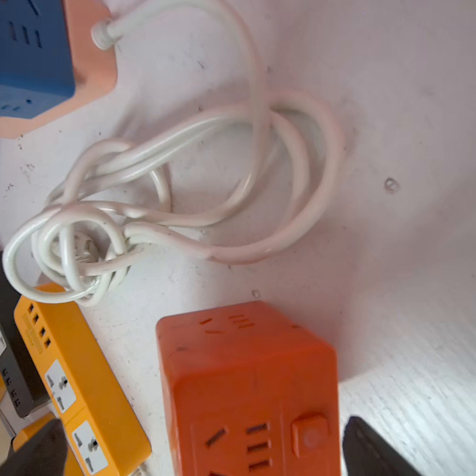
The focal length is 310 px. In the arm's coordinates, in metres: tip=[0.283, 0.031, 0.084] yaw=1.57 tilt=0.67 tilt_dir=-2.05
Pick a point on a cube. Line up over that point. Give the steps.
Cube: at (251, 413)
Where the gripper would land: (216, 427)
Offset right in the picture ≈ 0.008 m
Offset up in the picture ≈ 0.003 m
Picture right, in the arm's axes = (cos(yaw), sin(yaw)) = (cos(1.57), sin(1.57)) = (0.001, 1.000)
Picture up, in the arm's axes = (-sin(yaw), cos(yaw)) = (-1.000, 0.001)
Move = offset right × picture right + offset up × picture up = 0.008 × (0.001, 1.000) + 0.003 × (-1.000, 0.001) = (-0.003, 0.008) m
New position = tip + move = (0.283, 0.031) + (-0.003, 0.008) = (0.280, 0.039) m
Length of the move = √((-0.003)² + 0.008²) = 0.009 m
Lined up before the move (within 0.02 m)? 0.009 < 0.02, so yes
